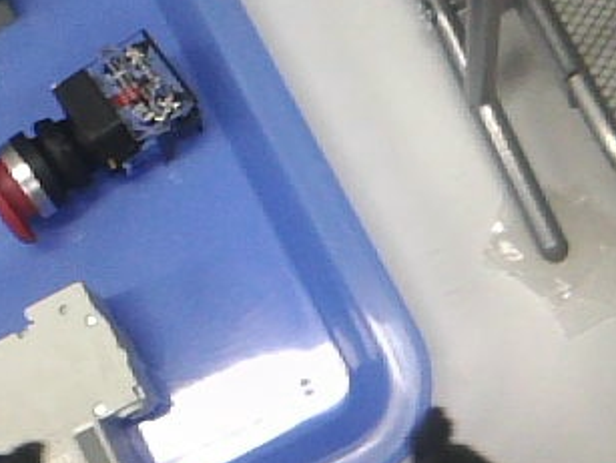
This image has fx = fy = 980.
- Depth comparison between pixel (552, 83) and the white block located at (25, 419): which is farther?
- That would be pixel (552, 83).
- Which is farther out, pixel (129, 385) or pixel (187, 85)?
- Pixel (187, 85), I'd say.
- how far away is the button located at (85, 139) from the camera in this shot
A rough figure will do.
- Its depth is about 32cm.
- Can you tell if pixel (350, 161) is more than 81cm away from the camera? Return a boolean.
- false
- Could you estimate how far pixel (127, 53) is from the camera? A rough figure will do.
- Around 33cm.
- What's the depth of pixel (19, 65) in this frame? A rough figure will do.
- The camera is 36cm from pixel (19, 65).
